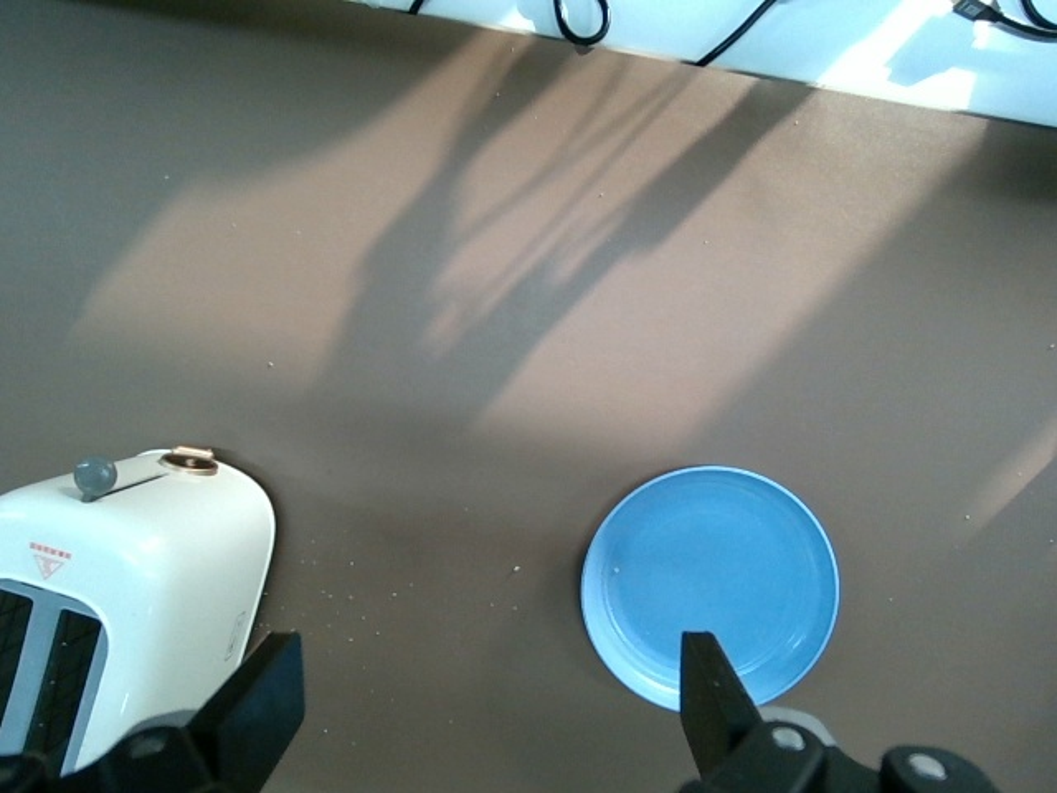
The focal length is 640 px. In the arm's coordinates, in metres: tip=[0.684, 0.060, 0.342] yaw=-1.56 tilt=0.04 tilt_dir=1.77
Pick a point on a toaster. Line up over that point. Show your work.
Toaster: pixel (134, 560)
Where the gripper would land: (538, 439)
Offset right in the picture ≈ -0.225 m
Offset up in the picture ≈ -0.043 m
Picture right, in the arm's axes = (cos(yaw), sin(yaw)) = (cos(-1.56), sin(-1.56)) = (0.011, -1.000)
Picture up, in the arm's axes = (-sin(yaw), cos(yaw)) = (1.000, 0.011)
Move = offset right × picture right + offset up × picture up = -0.225 × (0.011, -1.000) + (-0.043) × (1.000, 0.011) = (-0.045, 0.225) m
Target = tip + move = (0.684, 0.060) + (-0.045, 0.225) = (0.639, 0.285) m
Length of the move = √((-0.045)² + 0.225²) = 0.229 m
Lined up before moving (within 0.02 m)? 0.229 ≥ 0.02, so no
